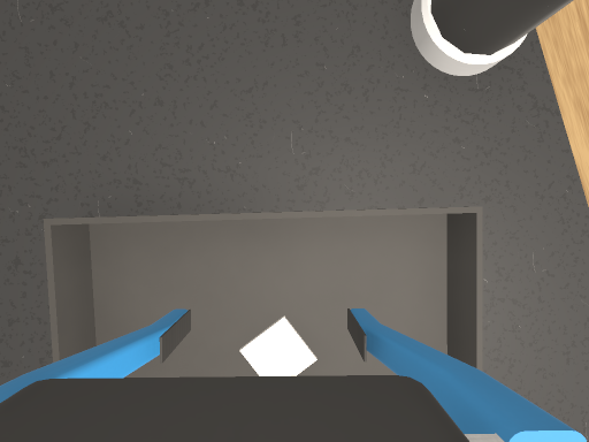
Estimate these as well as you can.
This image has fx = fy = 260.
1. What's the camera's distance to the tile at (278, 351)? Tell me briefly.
Roughly 0.214m from the viewpoint.
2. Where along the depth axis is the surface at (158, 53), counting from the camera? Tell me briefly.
The camera is 0.206m from the surface at (158, 53).
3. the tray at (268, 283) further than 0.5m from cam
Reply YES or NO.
NO.
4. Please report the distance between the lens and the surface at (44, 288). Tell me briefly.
Its depth is about 0.210m.
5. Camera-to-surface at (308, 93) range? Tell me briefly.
It's about 0.213m away.
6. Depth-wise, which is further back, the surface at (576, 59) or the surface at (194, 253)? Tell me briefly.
The surface at (576, 59) is further.
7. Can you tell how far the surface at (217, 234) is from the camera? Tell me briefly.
Somewhere near 0.211m.
